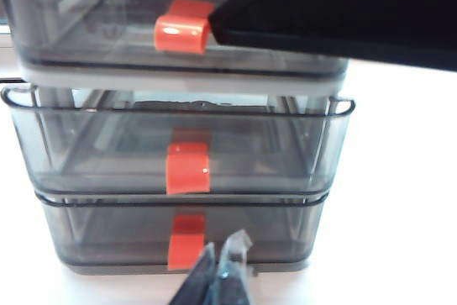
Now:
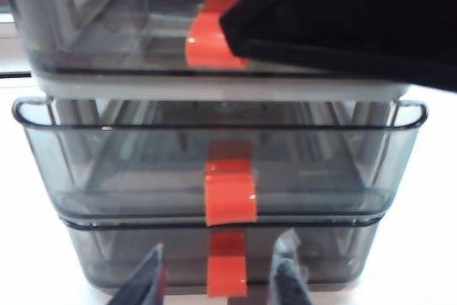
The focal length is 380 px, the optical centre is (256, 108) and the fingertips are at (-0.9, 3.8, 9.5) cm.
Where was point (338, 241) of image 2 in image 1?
[290, 221]
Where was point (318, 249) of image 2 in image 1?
[272, 229]
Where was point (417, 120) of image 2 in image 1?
[347, 109]
